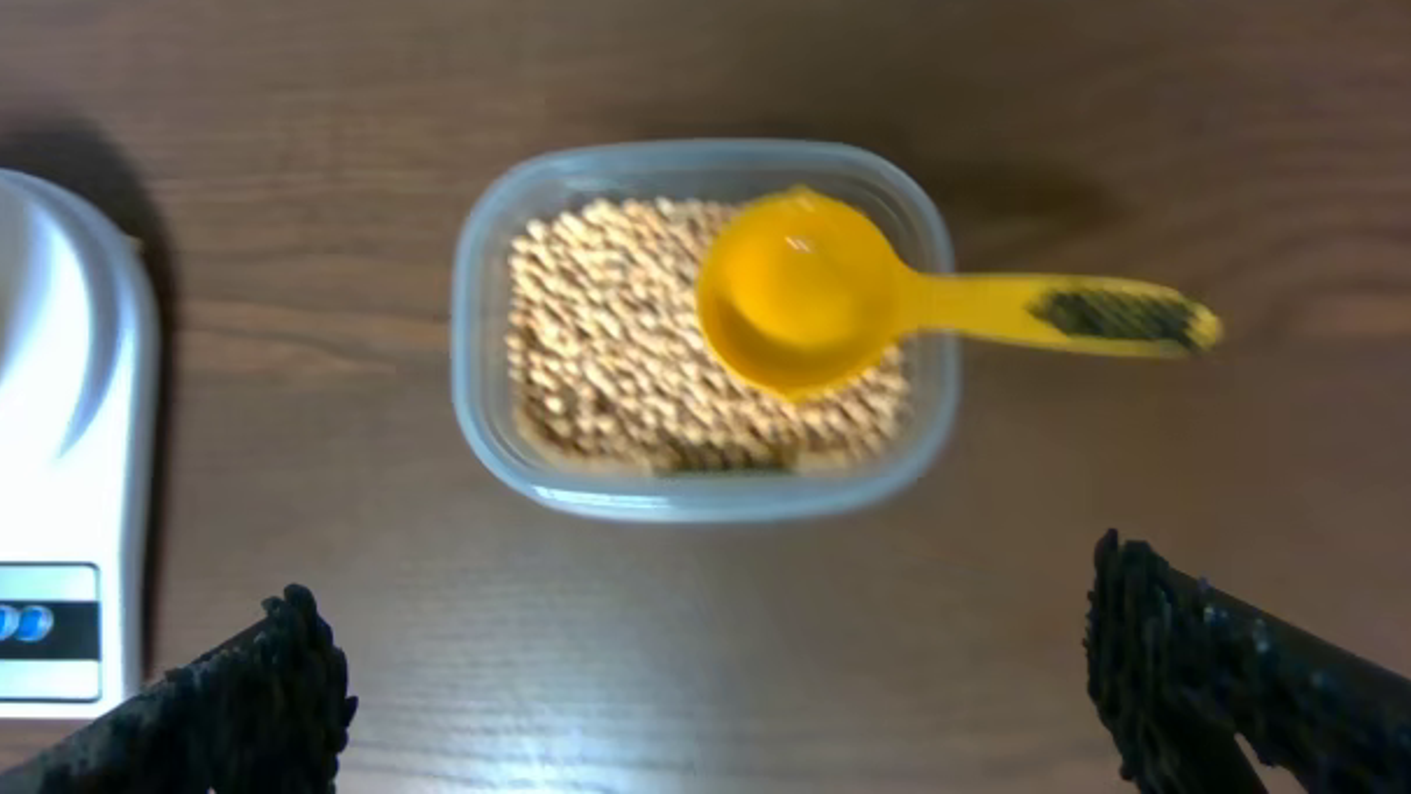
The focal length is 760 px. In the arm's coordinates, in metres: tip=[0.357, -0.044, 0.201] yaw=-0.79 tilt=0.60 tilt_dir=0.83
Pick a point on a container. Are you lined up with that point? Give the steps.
Container: pixel (702, 168)
Spot straight below the gripper: (706, 546)
Error right in the image ≈ -0.001 m
Error up in the image ≈ 0.124 m
Image right, in the arm's axes = (cos(yaw), sin(yaw)) = (cos(-0.79), sin(-0.79)) = (0.704, -0.710)
Image up, in the arm's axes = (-sin(yaw), cos(yaw)) = (0.710, 0.704)
Move = error right × image right + error up × image up = -0.001 × (0.704, -0.710) + 0.124 × (0.710, 0.704) = (0.087, 0.088) m
New position = tip + move = (0.357, -0.044) + (0.087, 0.088) = (0.444, 0.044) m
Distance to move = √(0.087² + 0.088²) = 0.124 m
Lined up (within 0.02 m)? 0.124 ≥ 0.02, so no
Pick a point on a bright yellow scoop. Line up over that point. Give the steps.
Bright yellow scoop: pixel (816, 296)
Spot straight below the gripper: (706, 546)
Error right in the image ≈ 0.037 m
Error up in the image ≈ 0.084 m
Image right, in the arm's axes = (cos(yaw), sin(yaw)) = (cos(-0.79), sin(-0.79)) = (0.704, -0.710)
Image up, in the arm's axes = (-sin(yaw), cos(yaw)) = (0.710, 0.704)
Move = error right × image right + error up × image up = 0.037 × (0.704, -0.710) + 0.084 × (0.710, 0.704) = (0.086, 0.033) m
New position = tip + move = (0.357, -0.044) + (0.086, 0.033) = (0.443, -0.011) m
Distance to move = √(0.086² + 0.033²) = 0.092 m
Lined up to begin with (within 0.02 m)? 0.092 ≥ 0.02, so no
